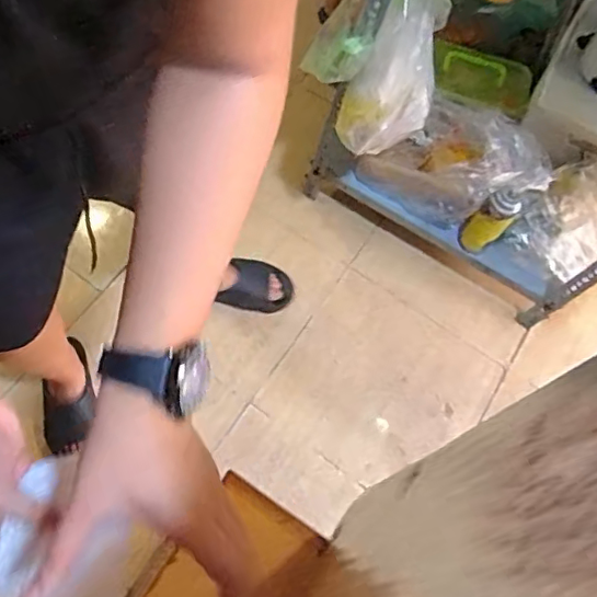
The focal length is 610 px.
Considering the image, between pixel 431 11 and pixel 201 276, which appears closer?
pixel 201 276

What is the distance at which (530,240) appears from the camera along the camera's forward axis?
4.391 ft

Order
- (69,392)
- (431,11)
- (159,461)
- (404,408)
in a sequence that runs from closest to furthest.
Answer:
(159,461) < (431,11) < (69,392) < (404,408)

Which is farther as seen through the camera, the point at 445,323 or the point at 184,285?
the point at 445,323

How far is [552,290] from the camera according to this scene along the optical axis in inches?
52.50

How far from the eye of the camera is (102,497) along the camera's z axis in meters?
0.353

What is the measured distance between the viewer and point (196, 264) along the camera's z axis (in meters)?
0.380

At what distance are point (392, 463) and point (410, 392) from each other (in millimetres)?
153

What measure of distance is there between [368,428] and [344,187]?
0.545m

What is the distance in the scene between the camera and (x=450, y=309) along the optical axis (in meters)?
1.421

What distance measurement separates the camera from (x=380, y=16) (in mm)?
974

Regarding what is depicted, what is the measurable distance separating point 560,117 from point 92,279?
1052 millimetres

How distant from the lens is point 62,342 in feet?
3.594

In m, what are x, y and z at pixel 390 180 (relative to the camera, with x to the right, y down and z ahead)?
(0.197, -0.265, 1.363)

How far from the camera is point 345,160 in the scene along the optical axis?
55.69 inches

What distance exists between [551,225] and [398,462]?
589 millimetres

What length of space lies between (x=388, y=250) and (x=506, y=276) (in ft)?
0.841

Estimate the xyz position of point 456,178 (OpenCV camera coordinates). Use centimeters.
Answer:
(31.0, -24.5, 125.5)

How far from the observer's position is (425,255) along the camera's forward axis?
1.455m

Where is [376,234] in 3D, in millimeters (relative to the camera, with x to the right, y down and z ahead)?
(176, -153, 1455)

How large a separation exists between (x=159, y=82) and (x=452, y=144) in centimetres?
110.0

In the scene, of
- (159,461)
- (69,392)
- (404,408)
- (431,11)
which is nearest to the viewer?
(159,461)

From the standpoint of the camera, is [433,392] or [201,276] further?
[433,392]
